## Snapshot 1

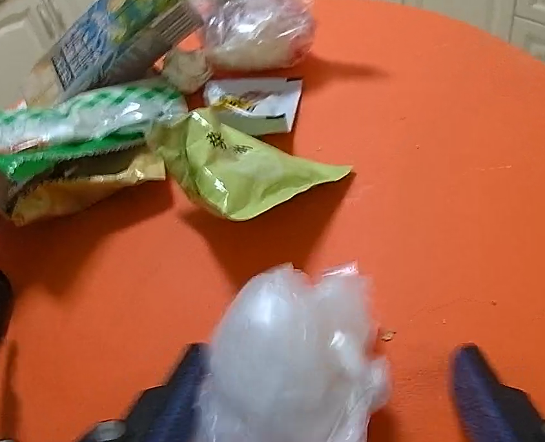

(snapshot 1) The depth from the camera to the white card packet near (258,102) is 21.4 cm.
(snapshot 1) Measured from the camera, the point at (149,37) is 21.1 cm away.
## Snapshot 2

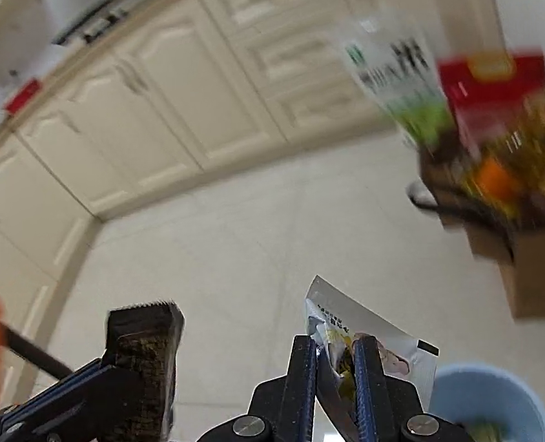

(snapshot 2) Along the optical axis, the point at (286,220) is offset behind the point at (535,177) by 76.9 cm.
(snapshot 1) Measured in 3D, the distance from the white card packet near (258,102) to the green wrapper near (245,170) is 7.6 cm.
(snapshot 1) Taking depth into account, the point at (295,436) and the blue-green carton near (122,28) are 22.2 cm apart.
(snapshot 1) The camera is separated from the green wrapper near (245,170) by 15.3 cm.
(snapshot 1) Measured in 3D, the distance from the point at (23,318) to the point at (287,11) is 21.7 cm.
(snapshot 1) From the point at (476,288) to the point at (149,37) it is 21.4 cm.
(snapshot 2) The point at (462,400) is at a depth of 55.7 cm.
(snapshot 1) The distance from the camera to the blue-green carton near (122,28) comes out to 20.2 cm.
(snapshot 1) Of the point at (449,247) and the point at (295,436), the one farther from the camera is the point at (449,247).
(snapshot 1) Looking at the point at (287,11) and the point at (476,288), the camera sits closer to the point at (476,288).
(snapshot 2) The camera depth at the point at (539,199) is 57.0 cm.
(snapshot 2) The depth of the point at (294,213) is 135.1 cm.
